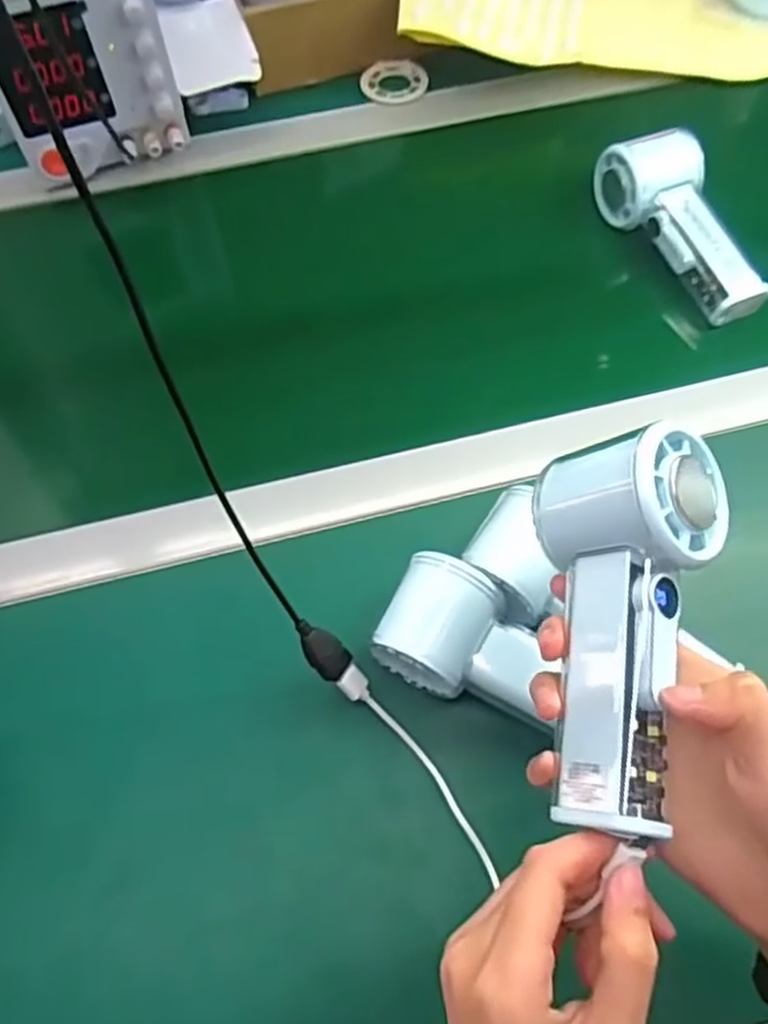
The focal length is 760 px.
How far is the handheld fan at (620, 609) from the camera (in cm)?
29.6
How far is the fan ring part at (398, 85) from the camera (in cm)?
65.4
